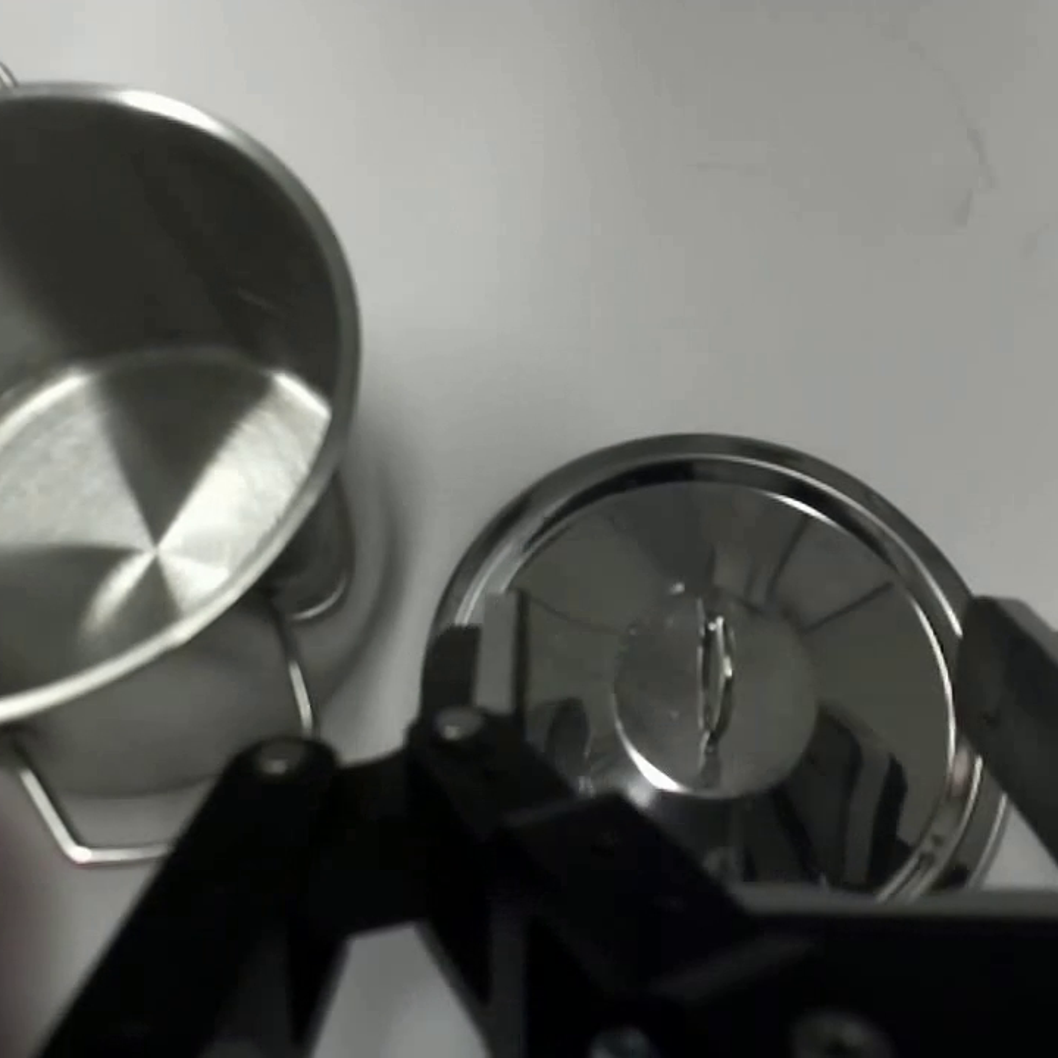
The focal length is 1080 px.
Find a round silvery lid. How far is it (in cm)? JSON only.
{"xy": [710, 600], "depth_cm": 19.1}
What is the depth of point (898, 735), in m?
0.182
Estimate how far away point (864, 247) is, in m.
0.227
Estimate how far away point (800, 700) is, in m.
0.184
